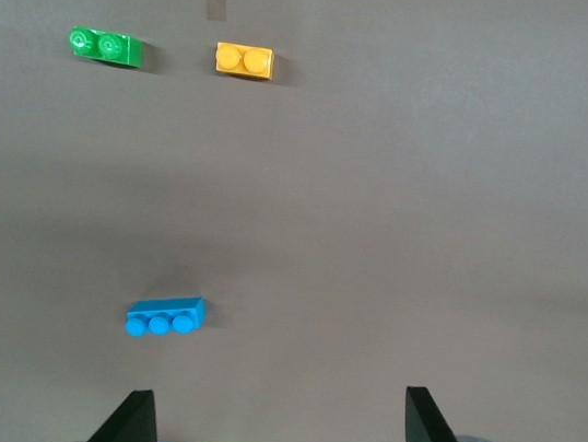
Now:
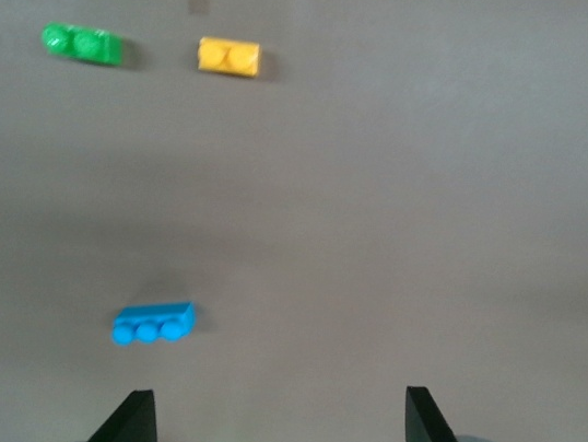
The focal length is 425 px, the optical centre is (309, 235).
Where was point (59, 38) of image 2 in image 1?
[85, 41]
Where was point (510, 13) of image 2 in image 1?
[514, 23]
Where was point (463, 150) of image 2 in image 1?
[468, 153]
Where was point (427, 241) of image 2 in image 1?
[432, 241]
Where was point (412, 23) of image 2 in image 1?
[419, 31]
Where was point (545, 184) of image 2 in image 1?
[547, 187]
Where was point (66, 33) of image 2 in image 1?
[91, 36]
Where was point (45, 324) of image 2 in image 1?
[60, 316]
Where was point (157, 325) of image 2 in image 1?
[169, 319]
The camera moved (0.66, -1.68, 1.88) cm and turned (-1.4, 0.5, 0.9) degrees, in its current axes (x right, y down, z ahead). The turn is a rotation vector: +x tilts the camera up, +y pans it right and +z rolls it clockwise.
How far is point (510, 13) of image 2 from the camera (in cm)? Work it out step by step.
Match in image 1: (514, 23)
Lens distortion: small
Without the rotation = (514, 23) rotated by (1.4, -0.5, -0.9) degrees = (509, 8)
Disparity in y = 8 - 13 = -5 px, too small to triangulate
Estimated depth ≈ 49.7 cm
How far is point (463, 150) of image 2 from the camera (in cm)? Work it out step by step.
Match in image 1: (468, 153)
Lens distortion: small
Without the rotation = (468, 153) rotated by (1.4, -0.5, -0.9) degrees = (463, 140)
Disparity in y = 140 - 150 = -10 px
Pixels from centre = 140 - 235 = -95 px
Depth = (focal length * move down - pixels from centre * move ahead) / disparity = (425 * (-1.68) - (-95) * 1.88) / (-10) = (-714 - (-178.6)) / (-10) = -535.4 / (-10) = 53.5 cm
